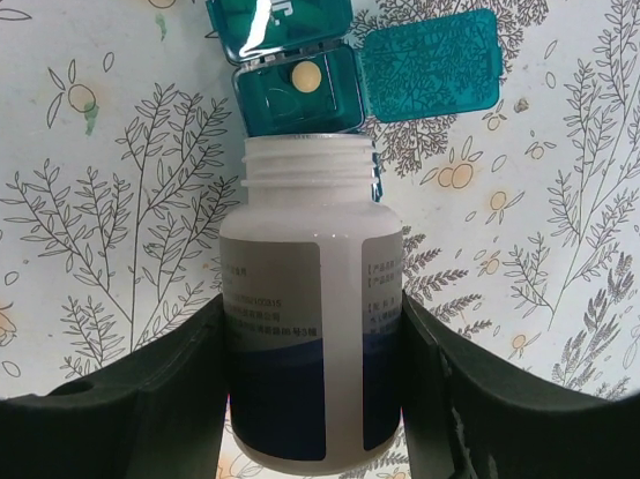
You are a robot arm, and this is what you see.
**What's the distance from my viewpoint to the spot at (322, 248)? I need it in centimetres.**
10.2 centimetres.

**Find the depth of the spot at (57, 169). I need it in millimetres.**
150 millimetres.

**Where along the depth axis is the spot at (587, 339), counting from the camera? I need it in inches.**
10.2 inches.

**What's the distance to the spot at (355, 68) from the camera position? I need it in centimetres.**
14.1 centimetres.

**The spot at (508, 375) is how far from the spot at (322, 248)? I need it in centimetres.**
4.6 centimetres.

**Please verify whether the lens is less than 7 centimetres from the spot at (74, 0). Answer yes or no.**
No.

